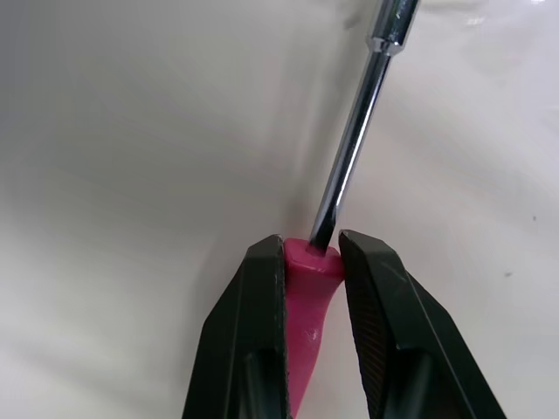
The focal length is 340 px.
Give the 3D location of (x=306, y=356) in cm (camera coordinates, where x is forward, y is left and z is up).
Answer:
(10.0, -0.7, -4.3)

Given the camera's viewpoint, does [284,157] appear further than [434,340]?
Yes

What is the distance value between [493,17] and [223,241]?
101 millimetres

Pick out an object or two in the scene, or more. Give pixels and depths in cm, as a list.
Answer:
- screwdriver [307,301]: 9.3 cm

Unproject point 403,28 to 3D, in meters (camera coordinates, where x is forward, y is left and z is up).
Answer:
(0.081, -0.028, 0.043)

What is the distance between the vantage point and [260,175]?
4.15 inches

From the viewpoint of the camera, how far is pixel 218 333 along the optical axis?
2.50 inches

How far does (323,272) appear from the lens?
89 mm

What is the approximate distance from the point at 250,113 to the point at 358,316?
6.3 centimetres

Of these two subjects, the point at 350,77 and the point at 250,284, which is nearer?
the point at 250,284

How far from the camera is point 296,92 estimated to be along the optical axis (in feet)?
0.323

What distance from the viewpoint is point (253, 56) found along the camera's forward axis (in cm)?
9.6

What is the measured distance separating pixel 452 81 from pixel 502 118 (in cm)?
2.1

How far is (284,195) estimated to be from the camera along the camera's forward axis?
0.107 meters

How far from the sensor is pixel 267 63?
0.316ft

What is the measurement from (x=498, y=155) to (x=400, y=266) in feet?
0.195

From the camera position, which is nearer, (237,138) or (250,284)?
(250,284)

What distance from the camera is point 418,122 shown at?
10.0 cm
